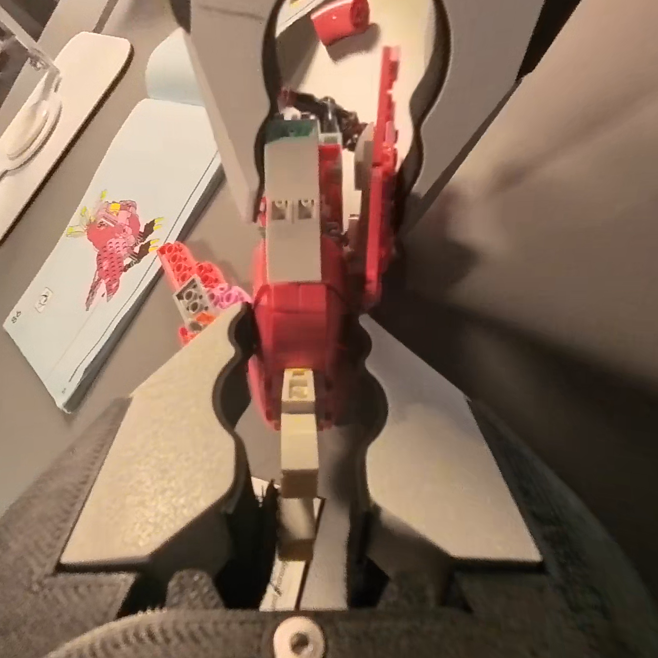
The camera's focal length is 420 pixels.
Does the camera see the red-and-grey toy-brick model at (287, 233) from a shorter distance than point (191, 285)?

yes

